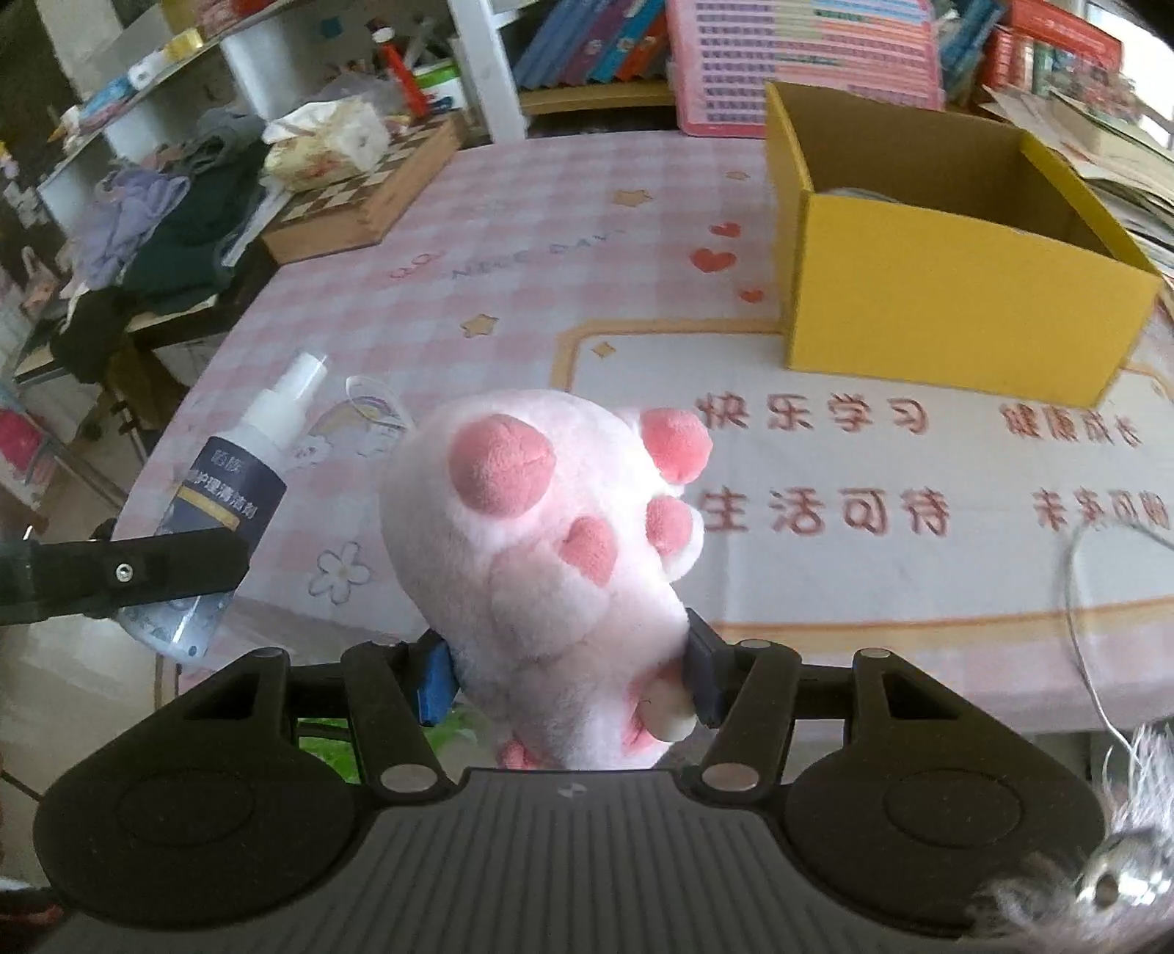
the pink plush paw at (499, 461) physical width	18 mm.
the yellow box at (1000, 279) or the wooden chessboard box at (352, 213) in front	The yellow box.
